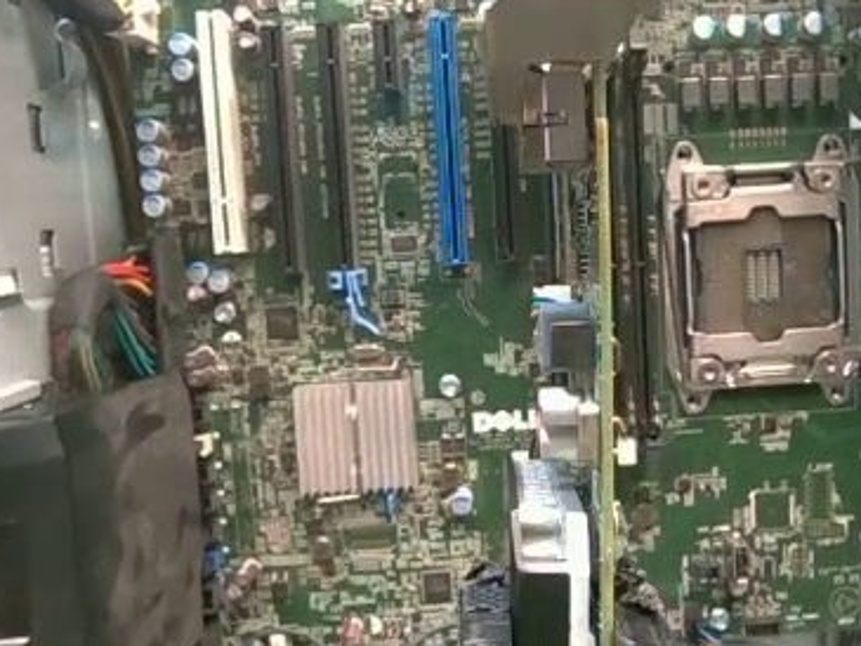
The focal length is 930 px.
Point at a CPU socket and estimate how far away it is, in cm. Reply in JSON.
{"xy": [763, 234], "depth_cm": 35.0}
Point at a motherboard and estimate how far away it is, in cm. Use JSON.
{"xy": [390, 274], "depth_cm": 34.9}
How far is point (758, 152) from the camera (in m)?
0.35
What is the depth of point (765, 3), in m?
0.34
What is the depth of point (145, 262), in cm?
32.3
